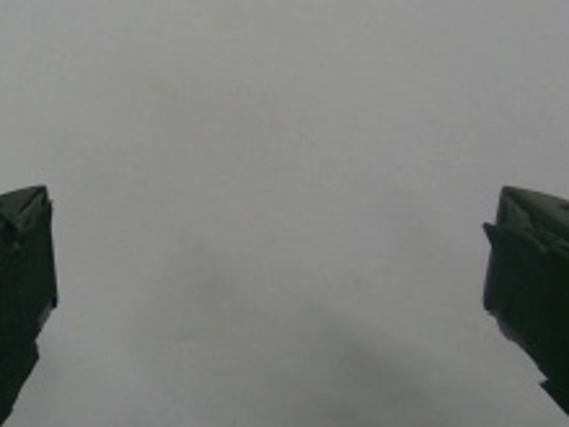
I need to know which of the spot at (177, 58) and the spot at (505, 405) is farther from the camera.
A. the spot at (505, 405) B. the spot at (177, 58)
B
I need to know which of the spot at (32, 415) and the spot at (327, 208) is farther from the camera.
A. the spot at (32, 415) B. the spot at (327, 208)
B
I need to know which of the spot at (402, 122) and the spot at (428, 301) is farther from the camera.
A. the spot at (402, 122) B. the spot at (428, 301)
A
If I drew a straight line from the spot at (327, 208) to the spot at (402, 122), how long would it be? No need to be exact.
4 cm.
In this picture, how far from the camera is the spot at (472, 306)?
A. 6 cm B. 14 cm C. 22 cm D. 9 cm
B
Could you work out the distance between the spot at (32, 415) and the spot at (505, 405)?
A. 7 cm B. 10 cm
B
